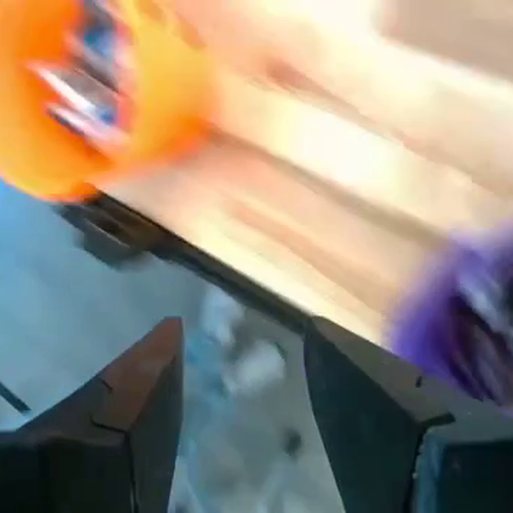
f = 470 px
Looking at the image, is the purple basket at (x=423, y=341) situated on the gripper's left or right? Tell me briefly.
Hmm, right.

Looking at the image, is the orange basket at (x=6, y=33) situated on the gripper's left or right? Tell me briefly.
Hmm, left.

In the direction the gripper is pointing, how far off is the orange basket at (x=6, y=33)? Answer in a sentence.
I'd say 25 cm.

Given the gripper's current pointing direction, how far ahead of the fingertips is the purple basket at (x=423, y=341)? Tell me briefly.
Close to 11 cm.

